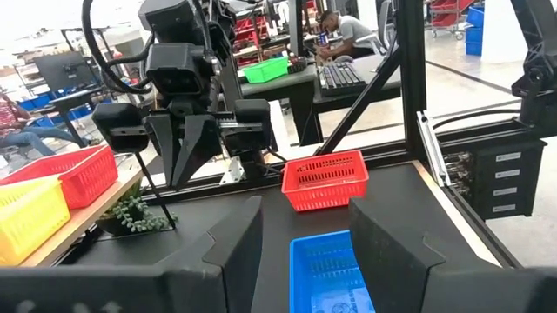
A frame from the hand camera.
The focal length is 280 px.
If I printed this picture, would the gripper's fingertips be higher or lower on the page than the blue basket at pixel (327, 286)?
higher
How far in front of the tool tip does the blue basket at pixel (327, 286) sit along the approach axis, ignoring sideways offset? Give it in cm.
19.7 cm
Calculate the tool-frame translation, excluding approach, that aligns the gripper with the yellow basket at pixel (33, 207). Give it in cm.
32.3 cm left; 12.2 cm down
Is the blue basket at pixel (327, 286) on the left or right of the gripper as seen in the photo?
right
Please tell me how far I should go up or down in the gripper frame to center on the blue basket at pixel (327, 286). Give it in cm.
23.1 cm down
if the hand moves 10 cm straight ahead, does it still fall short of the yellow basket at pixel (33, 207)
yes
